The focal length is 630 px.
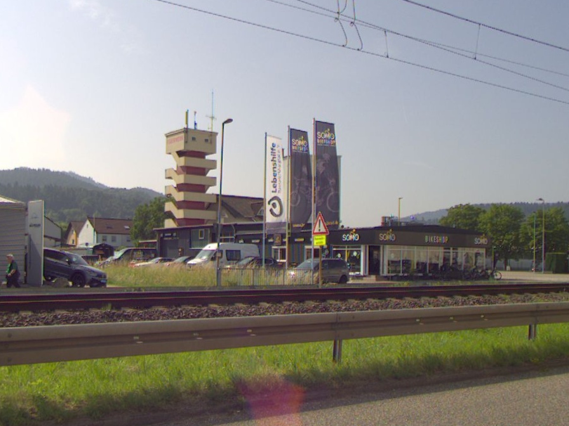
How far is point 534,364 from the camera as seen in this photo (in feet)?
28.5

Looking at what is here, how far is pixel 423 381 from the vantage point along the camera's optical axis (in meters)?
7.17

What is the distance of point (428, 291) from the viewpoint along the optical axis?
16.7 m

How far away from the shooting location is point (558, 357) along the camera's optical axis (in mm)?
9166

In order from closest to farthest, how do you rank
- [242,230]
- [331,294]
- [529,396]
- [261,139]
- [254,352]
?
[529,396]
[254,352]
[331,294]
[261,139]
[242,230]

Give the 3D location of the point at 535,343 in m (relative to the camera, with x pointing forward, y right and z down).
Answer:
(9.34, 3.42, 1.76)

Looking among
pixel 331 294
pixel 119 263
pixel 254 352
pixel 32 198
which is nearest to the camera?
pixel 254 352

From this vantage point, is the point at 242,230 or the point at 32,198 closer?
the point at 32,198

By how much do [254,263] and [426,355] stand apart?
30.7 metres

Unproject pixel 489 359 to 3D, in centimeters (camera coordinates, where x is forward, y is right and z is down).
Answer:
(830, 252, 178)

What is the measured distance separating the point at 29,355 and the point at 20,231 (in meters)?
26.3

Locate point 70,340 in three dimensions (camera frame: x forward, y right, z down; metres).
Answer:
(5.28, -1.88, 1.08)

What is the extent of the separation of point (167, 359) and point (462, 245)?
57010 mm

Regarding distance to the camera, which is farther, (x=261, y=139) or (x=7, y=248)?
(x=261, y=139)

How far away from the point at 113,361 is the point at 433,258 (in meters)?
52.3

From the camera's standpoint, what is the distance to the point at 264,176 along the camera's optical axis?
39760mm

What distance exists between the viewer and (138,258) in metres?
51.1

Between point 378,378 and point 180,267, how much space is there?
38.8 m

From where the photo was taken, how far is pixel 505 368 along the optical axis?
8.32m

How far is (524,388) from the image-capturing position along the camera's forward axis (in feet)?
23.9

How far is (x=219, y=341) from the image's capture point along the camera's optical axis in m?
6.25

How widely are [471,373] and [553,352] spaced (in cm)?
194
